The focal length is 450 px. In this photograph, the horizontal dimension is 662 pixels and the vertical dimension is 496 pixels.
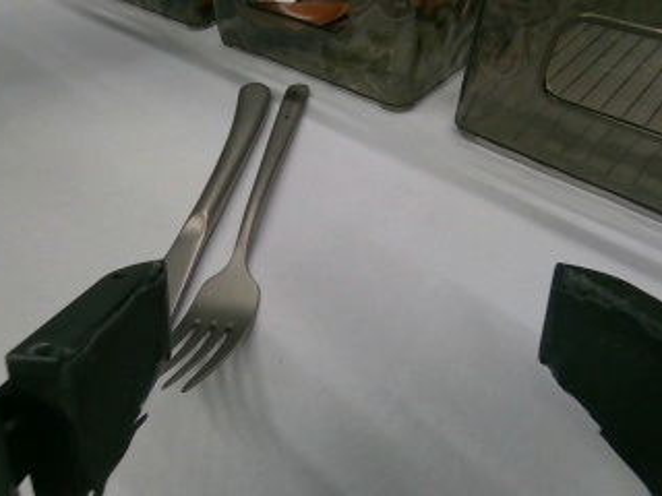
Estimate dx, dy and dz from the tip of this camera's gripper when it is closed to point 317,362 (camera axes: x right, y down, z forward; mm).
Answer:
(-8, 29, 28)

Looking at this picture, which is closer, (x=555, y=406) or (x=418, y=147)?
(x=555, y=406)

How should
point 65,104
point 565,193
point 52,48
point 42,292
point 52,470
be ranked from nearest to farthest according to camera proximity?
point 52,470
point 42,292
point 565,193
point 65,104
point 52,48

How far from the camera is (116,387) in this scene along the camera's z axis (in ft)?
0.229

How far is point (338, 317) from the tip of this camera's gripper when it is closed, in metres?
0.043

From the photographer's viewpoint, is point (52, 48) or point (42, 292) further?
point (52, 48)

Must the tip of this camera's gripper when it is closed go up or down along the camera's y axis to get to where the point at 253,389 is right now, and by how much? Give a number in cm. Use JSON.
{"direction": "down", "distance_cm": 3.6}

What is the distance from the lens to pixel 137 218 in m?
0.187

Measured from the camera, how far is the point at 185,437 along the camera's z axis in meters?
0.126

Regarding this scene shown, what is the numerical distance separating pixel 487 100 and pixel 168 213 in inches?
5.70

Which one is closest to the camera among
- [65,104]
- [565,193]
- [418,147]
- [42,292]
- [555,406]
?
[555,406]

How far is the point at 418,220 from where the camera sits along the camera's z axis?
0.181 meters

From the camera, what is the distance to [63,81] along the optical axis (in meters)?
0.273

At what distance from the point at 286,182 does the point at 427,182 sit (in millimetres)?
61

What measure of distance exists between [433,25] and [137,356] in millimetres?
201

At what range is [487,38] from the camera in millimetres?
181

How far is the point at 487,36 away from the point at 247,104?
0.120 metres

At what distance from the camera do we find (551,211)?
182 mm

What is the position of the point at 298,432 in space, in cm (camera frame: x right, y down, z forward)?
(-0.9, 5.2, 12.7)

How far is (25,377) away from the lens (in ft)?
0.192

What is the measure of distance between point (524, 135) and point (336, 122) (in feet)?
0.288

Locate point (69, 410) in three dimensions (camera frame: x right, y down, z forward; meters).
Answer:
(-0.036, 0.022, 0.059)

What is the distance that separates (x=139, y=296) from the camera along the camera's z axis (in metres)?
0.076

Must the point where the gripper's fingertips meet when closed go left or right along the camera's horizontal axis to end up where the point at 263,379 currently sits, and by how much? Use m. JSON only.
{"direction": "left", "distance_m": 0.024}

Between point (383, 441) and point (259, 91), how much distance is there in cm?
18.9

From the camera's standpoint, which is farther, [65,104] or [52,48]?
[52,48]

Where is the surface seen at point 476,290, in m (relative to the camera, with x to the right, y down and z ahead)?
(0.050, 0.015, 0.157)
